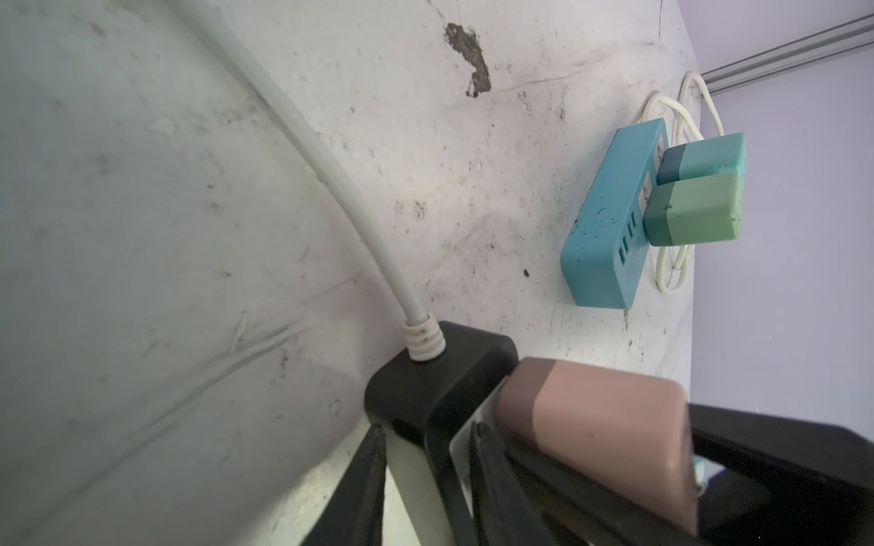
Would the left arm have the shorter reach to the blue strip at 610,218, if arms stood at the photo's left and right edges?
No.
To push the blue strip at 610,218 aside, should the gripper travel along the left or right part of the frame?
Right.
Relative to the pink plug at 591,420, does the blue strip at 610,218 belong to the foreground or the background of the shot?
The background.
